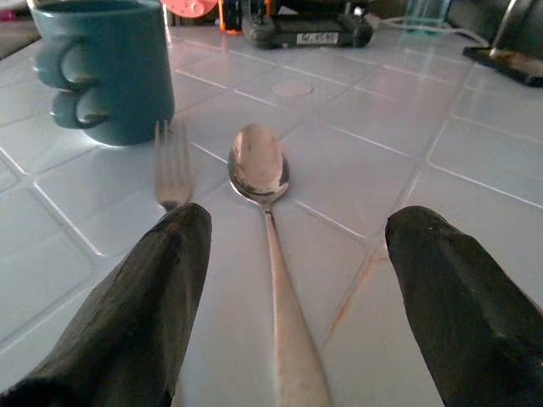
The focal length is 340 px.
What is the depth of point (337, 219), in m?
0.199
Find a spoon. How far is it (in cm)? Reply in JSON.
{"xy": [263, 182], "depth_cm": 21.6}
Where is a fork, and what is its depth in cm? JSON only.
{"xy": [172, 165], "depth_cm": 24.0}
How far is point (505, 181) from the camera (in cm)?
23.8
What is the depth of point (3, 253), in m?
0.172
